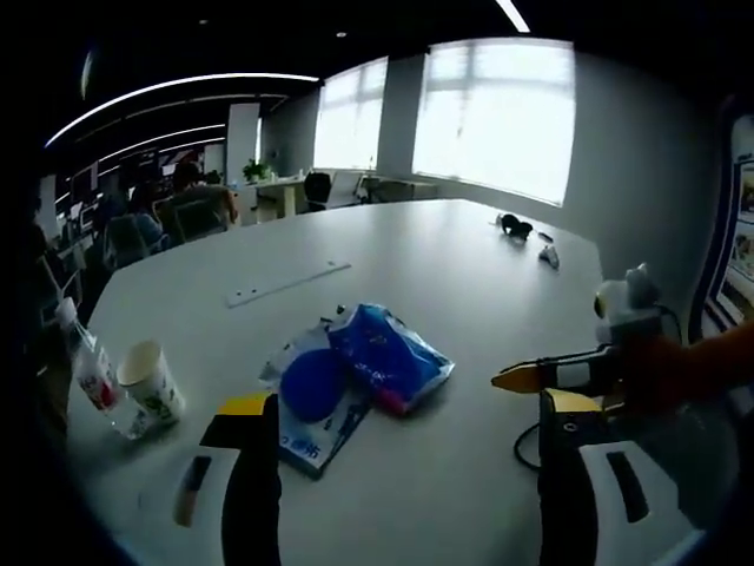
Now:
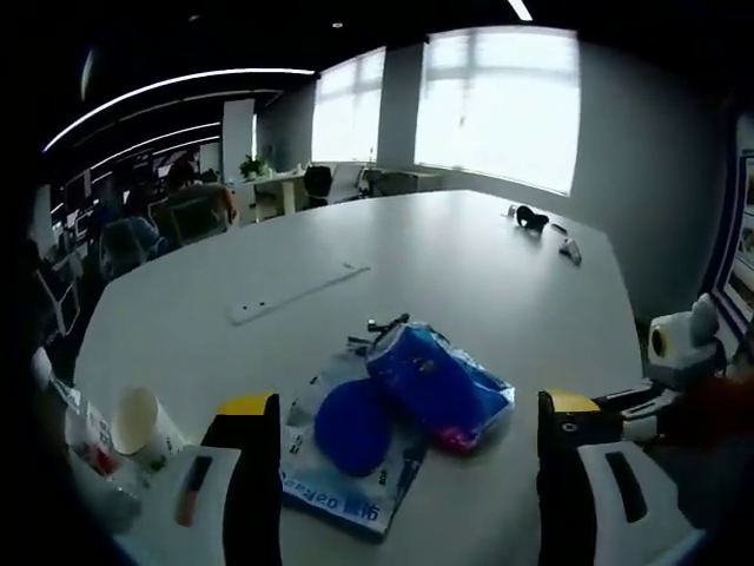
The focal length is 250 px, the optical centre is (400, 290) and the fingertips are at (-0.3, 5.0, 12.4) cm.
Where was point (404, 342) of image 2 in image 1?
[360, 318]
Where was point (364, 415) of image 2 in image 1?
[322, 376]
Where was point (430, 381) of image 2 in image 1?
[378, 352]
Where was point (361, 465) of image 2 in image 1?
[313, 414]
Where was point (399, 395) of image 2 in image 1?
[353, 363]
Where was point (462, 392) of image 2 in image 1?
[405, 363]
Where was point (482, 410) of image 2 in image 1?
[420, 379]
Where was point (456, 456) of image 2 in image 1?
[395, 415]
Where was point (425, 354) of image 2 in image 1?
[377, 330]
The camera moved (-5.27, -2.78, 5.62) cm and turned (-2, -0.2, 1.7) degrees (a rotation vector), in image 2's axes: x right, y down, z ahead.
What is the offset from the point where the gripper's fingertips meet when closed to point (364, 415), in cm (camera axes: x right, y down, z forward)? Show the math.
Same point in image 1: (322, 376)
Lens distortion: too large to triangulate
Depth ≈ 21.9 cm
Right of the camera ≈ -3.5 cm
Down from the camera ≈ 12.1 cm
Offset = (right, down, depth) - fingertips = (-3.5, 12.1, 21.9) - (-0.3, 5.0, 12.4) = (-3.2, 7.1, 9.5) cm
Between the fingers? no
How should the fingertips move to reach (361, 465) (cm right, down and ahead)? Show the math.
Same point in image 1: (313, 414)
Lens distortion: too large to triangulate
Depth ≈ 17.5 cm
Right of the camera ≈ -3.4 cm
Down from the camera ≈ 15.0 cm
Offset = (right, down, depth) - fingertips = (-3.4, 15.0, 17.5) - (-0.3, 5.0, 12.4) = (-3.1, 10.0, 5.1) cm
Between the fingers? no
